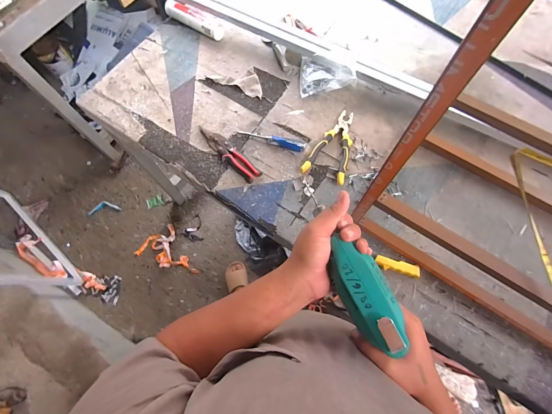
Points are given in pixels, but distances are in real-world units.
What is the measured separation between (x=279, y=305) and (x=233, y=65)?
814 millimetres

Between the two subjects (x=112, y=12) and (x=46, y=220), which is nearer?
(x=46, y=220)

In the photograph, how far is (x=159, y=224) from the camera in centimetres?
153.6

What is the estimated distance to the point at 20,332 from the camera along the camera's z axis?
1103mm

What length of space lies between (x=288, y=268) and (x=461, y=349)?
509 millimetres

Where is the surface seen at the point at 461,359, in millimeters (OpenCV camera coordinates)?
(405, 333, 596)

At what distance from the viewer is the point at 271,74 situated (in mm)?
889

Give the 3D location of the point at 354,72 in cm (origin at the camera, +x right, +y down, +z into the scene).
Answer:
(21.2, -36.3, 76.4)

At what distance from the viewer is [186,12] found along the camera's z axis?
3.035ft

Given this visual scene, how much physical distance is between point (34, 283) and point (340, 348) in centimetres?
160.3

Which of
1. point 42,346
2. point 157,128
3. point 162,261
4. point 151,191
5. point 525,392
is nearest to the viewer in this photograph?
point 525,392

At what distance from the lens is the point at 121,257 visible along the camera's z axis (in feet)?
4.846

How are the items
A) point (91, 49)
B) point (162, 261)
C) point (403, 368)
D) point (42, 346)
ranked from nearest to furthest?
point (403, 368) < point (42, 346) < point (162, 261) < point (91, 49)

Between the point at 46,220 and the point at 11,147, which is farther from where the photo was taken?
the point at 11,147

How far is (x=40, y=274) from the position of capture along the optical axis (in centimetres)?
139.3

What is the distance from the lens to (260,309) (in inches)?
13.53

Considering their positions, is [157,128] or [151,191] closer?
[157,128]

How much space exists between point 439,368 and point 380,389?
51.49 inches

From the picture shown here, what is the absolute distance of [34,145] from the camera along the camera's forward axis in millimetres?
1740

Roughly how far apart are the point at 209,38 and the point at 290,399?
103.6 cm

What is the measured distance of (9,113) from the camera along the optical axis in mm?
1812

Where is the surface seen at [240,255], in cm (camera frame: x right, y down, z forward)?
(-19.0, 25.8, 147.6)

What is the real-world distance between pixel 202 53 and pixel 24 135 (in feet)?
5.147
